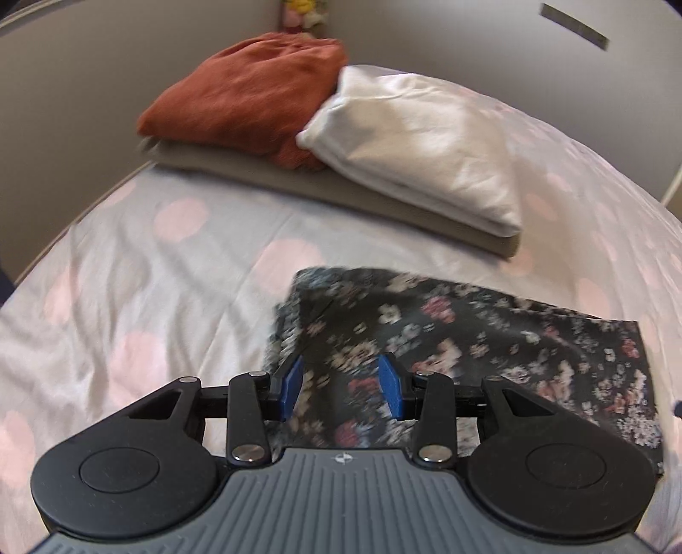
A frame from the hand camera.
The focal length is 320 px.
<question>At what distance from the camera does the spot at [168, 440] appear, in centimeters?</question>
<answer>The depth is 6 centimeters.</answer>
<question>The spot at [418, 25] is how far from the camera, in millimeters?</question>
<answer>Its depth is about 1261 millimeters.</answer>
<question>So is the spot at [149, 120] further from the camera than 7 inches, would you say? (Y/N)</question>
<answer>Y</answer>
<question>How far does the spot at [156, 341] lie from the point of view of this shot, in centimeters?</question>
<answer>The depth is 23 centimeters.</answer>
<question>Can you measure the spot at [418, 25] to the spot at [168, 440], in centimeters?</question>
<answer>Best guess: 192 centimeters.</answer>
